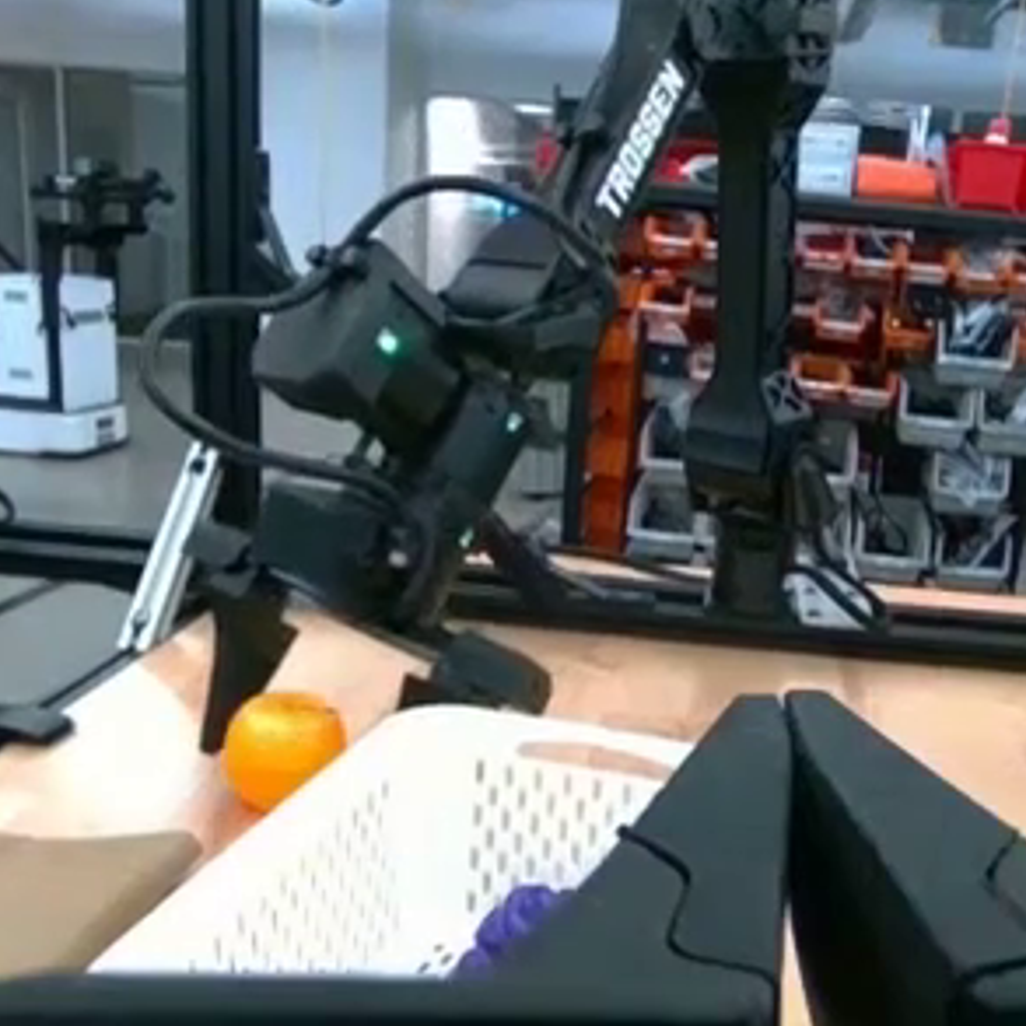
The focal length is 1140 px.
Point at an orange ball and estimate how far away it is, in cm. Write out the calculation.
Pixel: (285, 733)
Edge pixels: (230, 780), (324, 702)
Apparent span = √((324 - 230)² + (780 - 702)²) = 122 px
True span ≈ 5.1 cm
Distance from the camera = focal length · true span / apparent span = 1140 · 5.1 / 122 = 47.7 cm
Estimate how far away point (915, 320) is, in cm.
225.7
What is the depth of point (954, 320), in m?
2.22
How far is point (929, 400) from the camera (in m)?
2.27
